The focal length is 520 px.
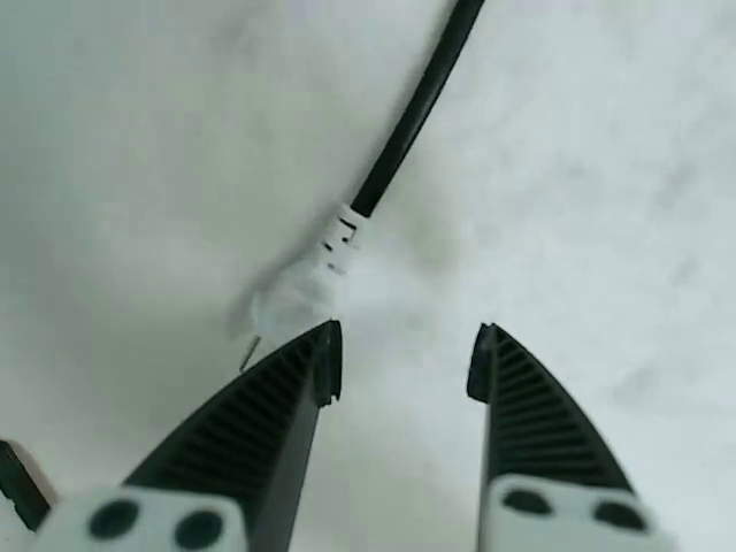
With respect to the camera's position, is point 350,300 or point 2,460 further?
point 2,460

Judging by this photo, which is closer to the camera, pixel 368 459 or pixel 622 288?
pixel 622 288

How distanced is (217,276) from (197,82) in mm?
47

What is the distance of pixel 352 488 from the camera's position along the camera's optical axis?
0.168 m

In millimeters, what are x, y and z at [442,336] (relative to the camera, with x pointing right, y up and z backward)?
(18, -16, -142)

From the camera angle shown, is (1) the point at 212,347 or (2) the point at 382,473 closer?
(1) the point at 212,347

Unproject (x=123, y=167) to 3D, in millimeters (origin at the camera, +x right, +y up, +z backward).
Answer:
(-59, 25, -121)

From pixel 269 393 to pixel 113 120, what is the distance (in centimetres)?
7.1

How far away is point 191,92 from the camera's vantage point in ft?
0.374

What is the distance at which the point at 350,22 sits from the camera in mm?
108

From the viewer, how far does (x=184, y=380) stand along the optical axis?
14.9 centimetres

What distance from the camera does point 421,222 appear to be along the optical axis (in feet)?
0.419

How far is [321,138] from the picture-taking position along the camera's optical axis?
0.118 meters

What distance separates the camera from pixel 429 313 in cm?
13.9

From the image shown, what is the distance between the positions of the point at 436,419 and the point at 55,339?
0.110 m

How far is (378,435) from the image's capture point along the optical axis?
6.21 inches

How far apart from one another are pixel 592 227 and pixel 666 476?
94 millimetres
